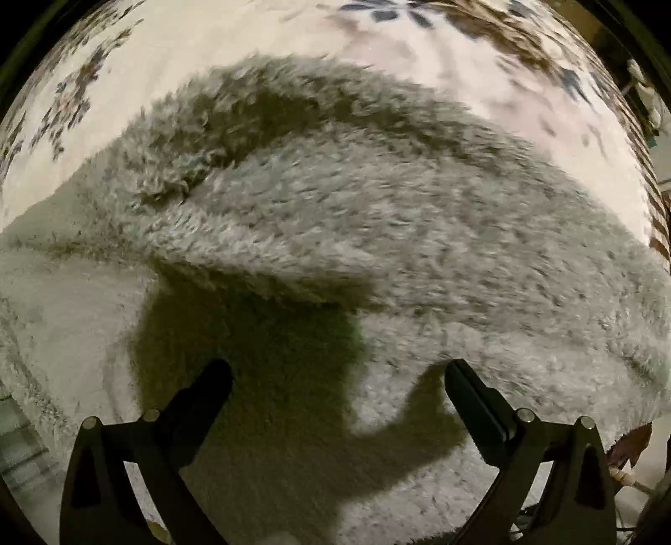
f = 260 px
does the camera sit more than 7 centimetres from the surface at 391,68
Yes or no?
Yes.
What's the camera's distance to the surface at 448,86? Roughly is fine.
11 centimetres.
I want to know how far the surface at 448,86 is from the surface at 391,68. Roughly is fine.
4 centimetres.
